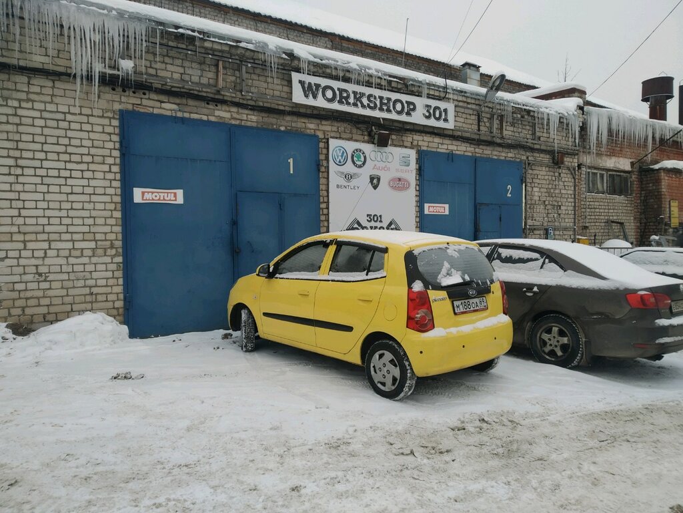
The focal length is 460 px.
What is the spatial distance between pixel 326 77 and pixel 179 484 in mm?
7015

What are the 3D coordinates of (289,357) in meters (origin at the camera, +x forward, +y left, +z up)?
(5.53, 0.63, -1.21)

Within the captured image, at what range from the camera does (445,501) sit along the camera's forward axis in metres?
2.56

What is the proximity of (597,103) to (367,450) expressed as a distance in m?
21.2

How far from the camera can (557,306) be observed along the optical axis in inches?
201

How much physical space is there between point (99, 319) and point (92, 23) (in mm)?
3915

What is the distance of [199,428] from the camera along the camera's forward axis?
3.48 metres

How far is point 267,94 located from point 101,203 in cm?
310

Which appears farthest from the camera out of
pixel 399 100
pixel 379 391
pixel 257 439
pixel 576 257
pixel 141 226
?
pixel 399 100

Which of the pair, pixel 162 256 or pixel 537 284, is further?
pixel 162 256

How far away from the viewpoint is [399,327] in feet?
13.0

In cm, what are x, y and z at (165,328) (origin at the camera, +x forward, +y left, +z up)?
(665, 256, -104)

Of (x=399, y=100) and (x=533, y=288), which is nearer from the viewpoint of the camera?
(x=533, y=288)

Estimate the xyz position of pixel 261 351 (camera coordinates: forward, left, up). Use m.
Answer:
(5.82, 1.02, -1.20)

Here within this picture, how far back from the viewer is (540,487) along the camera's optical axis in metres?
2.73

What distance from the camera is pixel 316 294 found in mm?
4719

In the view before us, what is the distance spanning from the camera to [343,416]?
3.74 meters

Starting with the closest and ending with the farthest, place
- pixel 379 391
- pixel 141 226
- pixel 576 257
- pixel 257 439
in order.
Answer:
pixel 257 439 → pixel 379 391 → pixel 576 257 → pixel 141 226

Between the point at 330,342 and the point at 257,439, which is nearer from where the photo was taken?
the point at 257,439

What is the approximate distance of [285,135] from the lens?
7703mm

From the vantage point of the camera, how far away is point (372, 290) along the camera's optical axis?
13.9 feet

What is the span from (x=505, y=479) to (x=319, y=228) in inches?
229

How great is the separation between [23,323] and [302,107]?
521 cm
